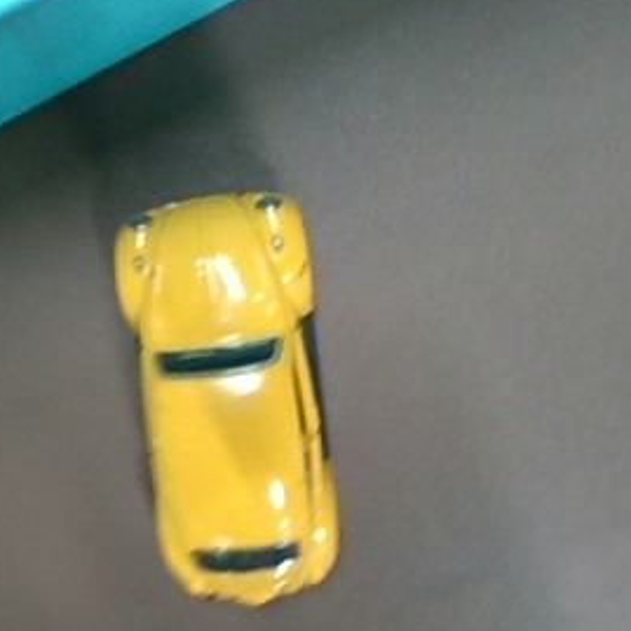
What's the depth to the yellow beetle car at <214, 268>? Give it in m.
0.216
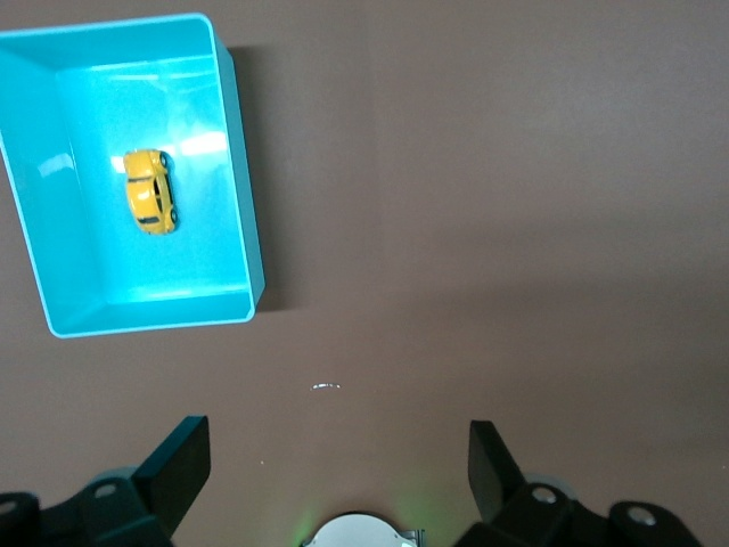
What's the depth to the teal bin at <92, 94>? Give it in m.
0.539
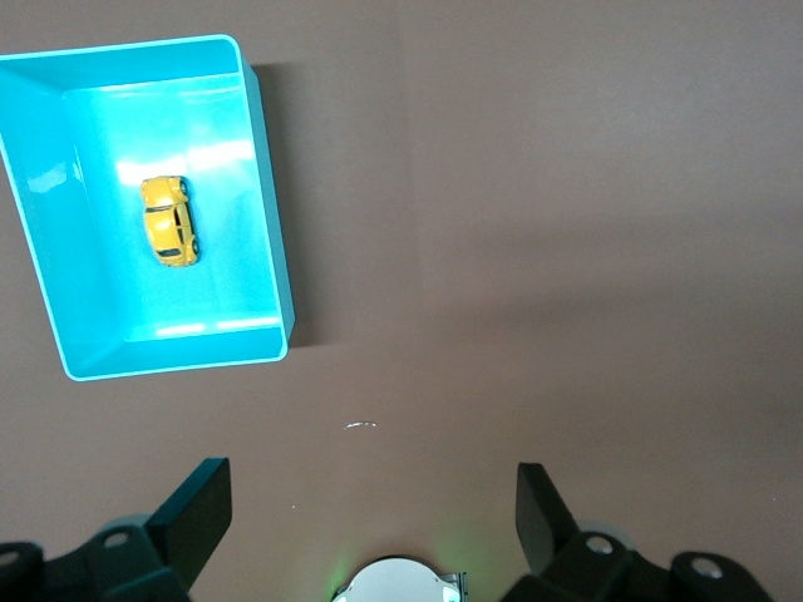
What's the depth to the yellow beetle car at <168, 225>? Give it in m.
0.544
